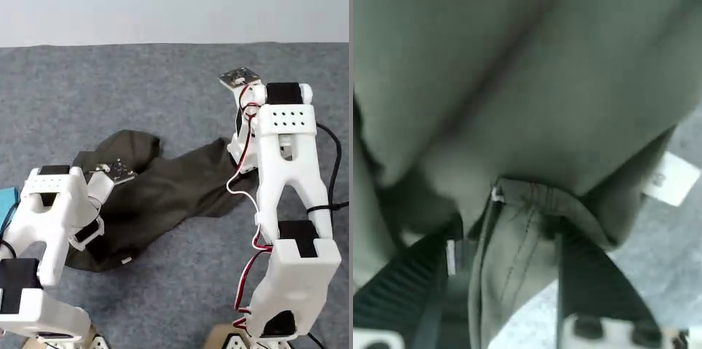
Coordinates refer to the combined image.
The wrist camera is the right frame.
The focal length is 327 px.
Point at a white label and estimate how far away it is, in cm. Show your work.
Pixel: (672, 178)
Opposite edges: (659, 201), (685, 160)
Span in the image = sqrt((685 - 659)**2 + (201 - 160)**2) = 49 px
Real span ~ 1.9 cm
Depth = focal length * real span / span in the image = 327 * 1.9 / 49 = 12.7 cm
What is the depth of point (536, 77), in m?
0.102
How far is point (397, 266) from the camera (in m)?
0.101
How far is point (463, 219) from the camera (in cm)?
12.2
